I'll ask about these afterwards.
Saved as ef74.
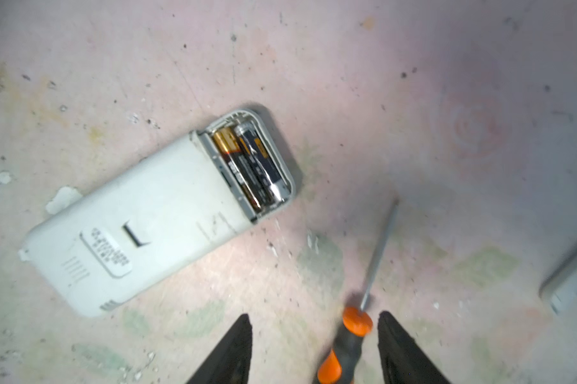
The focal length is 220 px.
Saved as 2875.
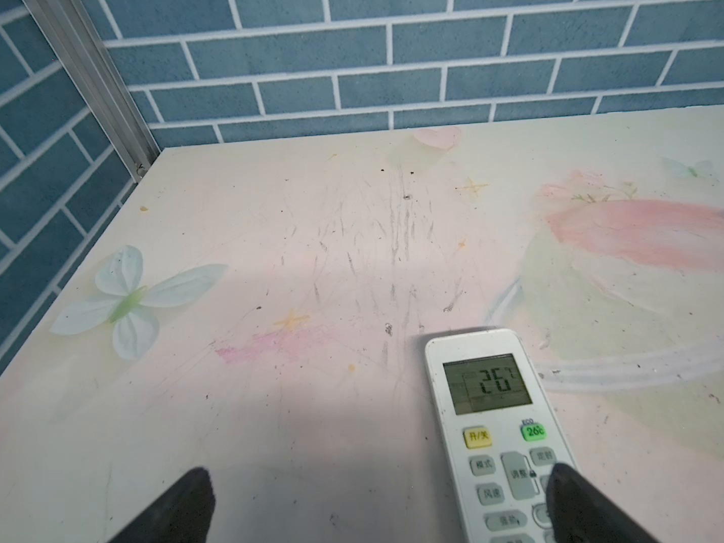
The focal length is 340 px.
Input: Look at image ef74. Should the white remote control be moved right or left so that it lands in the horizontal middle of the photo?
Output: Right
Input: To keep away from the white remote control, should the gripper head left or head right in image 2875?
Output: Left
